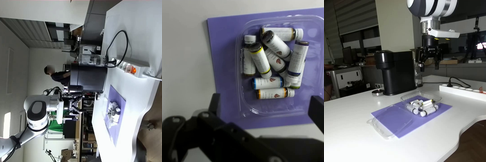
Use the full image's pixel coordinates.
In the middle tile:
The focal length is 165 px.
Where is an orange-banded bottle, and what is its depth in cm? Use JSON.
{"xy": [273, 93], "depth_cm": 34.1}
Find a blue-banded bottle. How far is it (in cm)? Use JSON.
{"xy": [267, 82], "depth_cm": 33.2}
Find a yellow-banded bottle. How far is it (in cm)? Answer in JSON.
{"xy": [261, 60], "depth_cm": 29.6}
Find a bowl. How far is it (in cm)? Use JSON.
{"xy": [238, 85], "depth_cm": 35.8}
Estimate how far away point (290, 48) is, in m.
0.317
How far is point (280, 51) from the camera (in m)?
0.295
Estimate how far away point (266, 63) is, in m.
0.304
